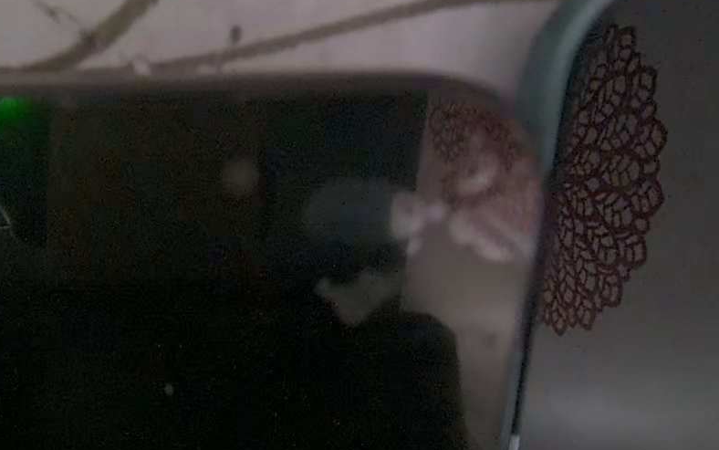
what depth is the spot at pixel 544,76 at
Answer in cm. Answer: It's 8.5 cm away.
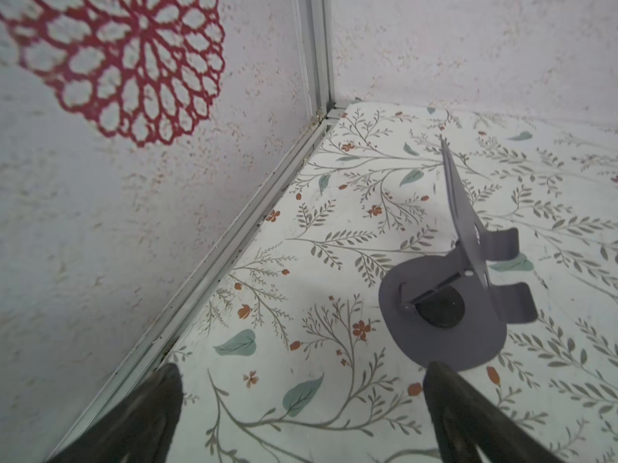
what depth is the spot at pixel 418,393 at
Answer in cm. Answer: It's 16.7 cm away.
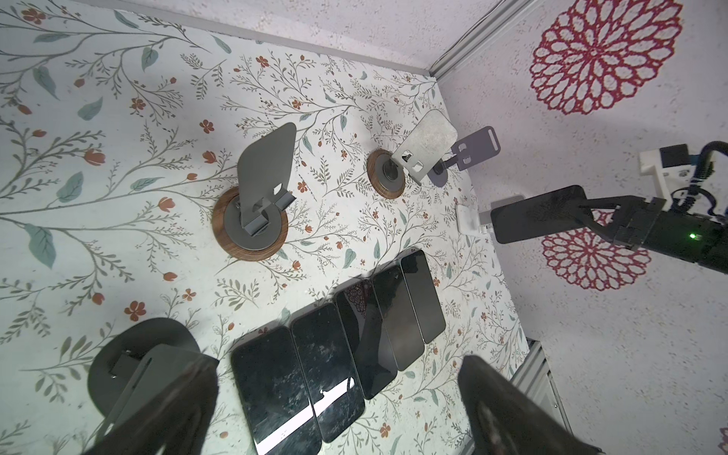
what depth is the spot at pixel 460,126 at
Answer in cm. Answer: It's 72.4 cm away.
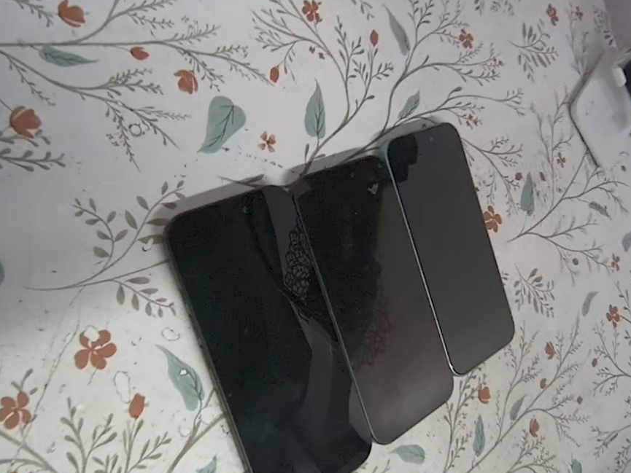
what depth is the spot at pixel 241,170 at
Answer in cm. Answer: It's 25.8 cm away.
